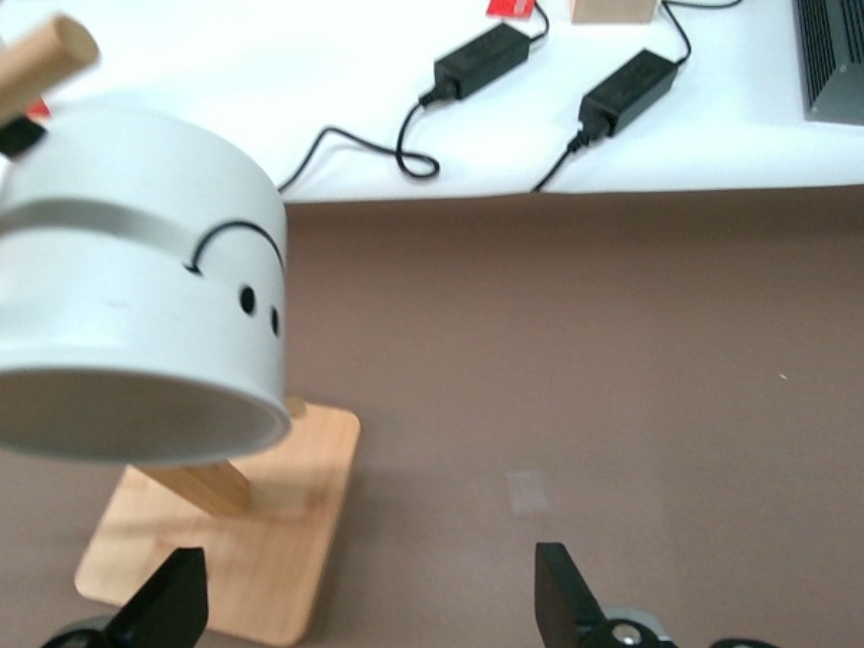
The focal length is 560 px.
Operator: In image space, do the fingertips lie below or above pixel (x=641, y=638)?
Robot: above
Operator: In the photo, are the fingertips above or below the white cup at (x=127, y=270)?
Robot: below
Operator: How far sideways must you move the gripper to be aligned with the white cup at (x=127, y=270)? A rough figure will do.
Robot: left 2 inches
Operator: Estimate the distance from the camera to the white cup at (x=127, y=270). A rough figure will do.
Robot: ~5 inches
